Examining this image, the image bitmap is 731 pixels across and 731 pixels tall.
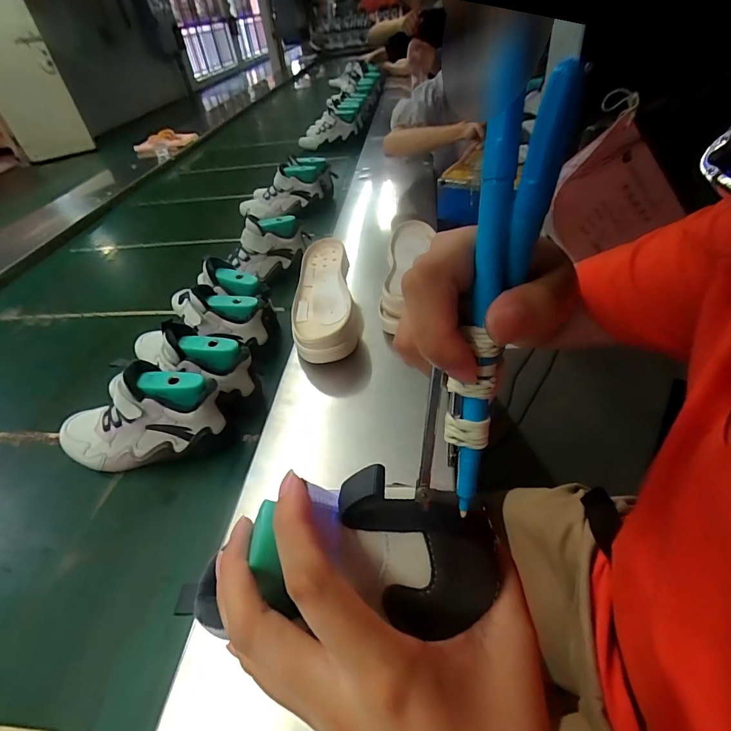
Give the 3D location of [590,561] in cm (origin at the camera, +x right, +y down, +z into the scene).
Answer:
(22.8, 19.8, 42.1)

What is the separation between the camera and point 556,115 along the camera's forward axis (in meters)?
0.112

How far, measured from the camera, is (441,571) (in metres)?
0.175

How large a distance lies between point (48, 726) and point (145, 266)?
3.086 ft

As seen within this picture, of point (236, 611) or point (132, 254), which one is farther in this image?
point (132, 254)

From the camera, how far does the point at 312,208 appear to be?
1.100 m

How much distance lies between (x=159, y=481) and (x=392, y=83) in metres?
2.155

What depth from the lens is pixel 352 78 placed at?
196.4cm

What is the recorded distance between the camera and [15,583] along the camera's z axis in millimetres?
439

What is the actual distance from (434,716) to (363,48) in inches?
114.07

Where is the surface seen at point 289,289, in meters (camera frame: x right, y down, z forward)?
(-0.151, -0.153, 0.833)

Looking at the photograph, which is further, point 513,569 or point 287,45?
point 287,45

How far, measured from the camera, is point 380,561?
174 millimetres

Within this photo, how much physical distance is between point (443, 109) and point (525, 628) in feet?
4.137

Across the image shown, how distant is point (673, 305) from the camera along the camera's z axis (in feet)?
1.035

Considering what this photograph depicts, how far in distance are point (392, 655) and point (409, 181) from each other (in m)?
1.267

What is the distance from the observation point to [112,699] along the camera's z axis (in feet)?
1.164

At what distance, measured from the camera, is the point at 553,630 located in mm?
416

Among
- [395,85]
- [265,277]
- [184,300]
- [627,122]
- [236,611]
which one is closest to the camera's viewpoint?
[236,611]

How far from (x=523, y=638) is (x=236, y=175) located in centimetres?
157.5

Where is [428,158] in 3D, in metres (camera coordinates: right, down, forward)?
(0.180, -0.588, 1.184)

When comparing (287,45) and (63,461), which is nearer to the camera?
(63,461)

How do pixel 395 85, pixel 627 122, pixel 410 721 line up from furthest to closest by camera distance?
pixel 395 85 → pixel 627 122 → pixel 410 721
